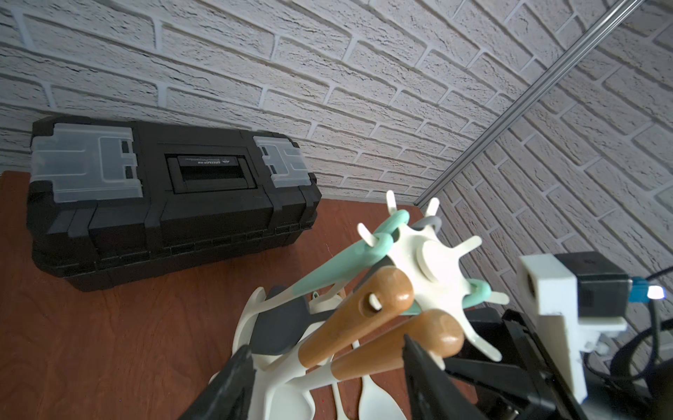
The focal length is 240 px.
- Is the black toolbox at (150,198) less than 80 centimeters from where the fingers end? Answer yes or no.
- Yes.
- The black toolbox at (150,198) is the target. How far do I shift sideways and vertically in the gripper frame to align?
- Left by 24.5 centimeters, down by 3.7 centimeters.
